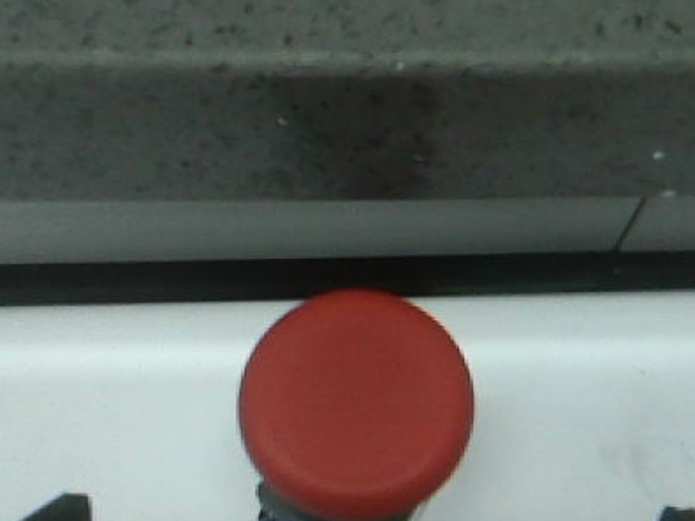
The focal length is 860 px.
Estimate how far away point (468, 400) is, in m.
0.139
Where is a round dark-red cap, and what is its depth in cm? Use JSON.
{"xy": [356, 386], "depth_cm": 13.8}
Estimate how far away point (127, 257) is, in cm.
22.1
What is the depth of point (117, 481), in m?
0.207
